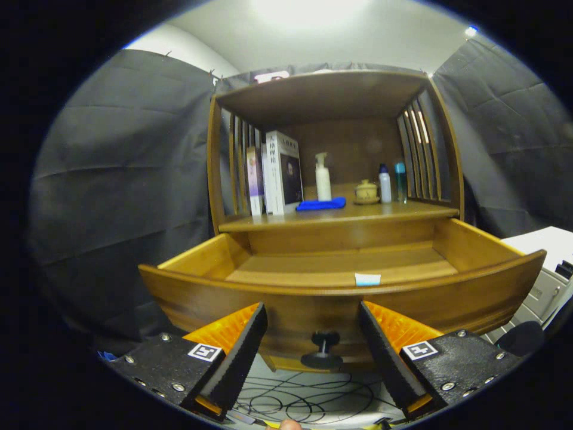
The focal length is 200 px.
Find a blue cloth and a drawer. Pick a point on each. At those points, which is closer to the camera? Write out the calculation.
Blue cloth: pixel (320, 204), depth ≈ 56.8 cm
Drawer: pixel (341, 295), depth ≈ 14.0 cm
Depths: 14.0 < 56.8
Answer: drawer
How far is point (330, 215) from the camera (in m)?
0.426
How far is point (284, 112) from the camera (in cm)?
52.8
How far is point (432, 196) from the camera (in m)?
0.454
